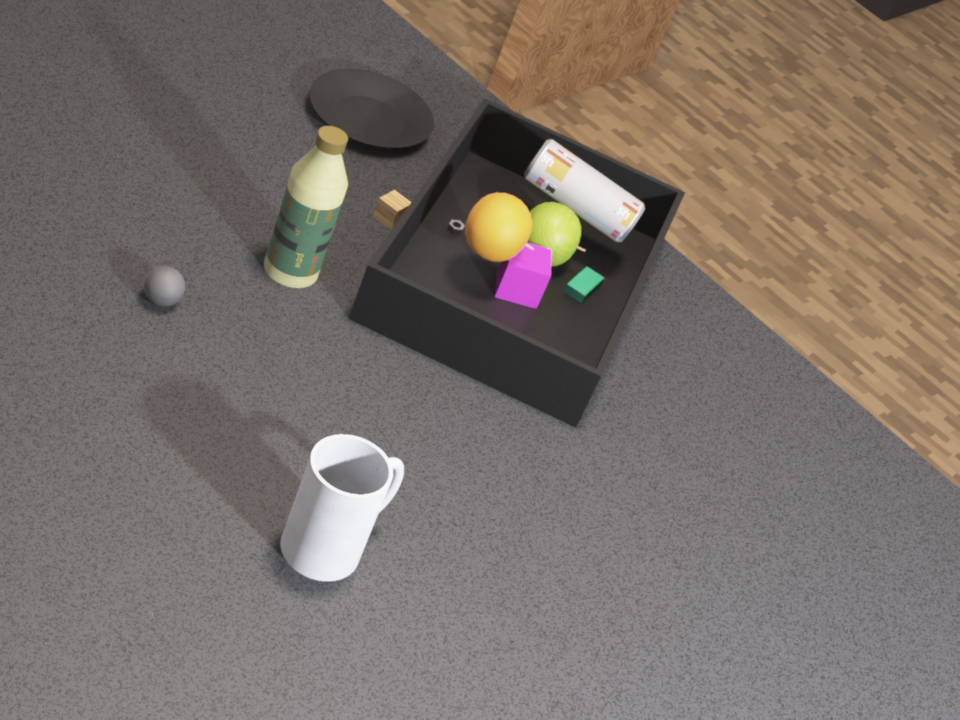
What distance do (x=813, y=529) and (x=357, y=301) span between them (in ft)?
1.714

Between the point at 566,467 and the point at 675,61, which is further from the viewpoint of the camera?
the point at 675,61

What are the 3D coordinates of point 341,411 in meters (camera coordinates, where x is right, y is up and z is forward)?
(-0.135, -0.050, 1.715)

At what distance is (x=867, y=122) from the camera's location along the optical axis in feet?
13.383

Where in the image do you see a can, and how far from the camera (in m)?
(584,191), 1.949 m

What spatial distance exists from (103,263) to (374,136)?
425mm

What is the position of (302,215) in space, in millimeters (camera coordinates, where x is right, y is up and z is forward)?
(-178, 145, 1766)

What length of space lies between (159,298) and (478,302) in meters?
0.359

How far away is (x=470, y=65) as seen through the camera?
372.3 cm

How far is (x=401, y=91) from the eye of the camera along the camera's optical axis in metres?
2.129

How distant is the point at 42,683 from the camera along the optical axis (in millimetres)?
1387

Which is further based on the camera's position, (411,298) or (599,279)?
(599,279)

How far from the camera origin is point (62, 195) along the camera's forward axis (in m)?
1.820

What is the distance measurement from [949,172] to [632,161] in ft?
2.784

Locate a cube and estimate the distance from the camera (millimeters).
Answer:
(390, 208), 1937 millimeters

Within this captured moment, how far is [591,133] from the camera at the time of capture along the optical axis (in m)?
3.676

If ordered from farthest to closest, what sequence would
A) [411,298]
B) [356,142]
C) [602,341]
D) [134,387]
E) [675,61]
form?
[675,61] → [356,142] → [602,341] → [411,298] → [134,387]

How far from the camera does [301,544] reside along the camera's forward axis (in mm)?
1532

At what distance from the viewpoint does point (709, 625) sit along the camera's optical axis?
165.9cm
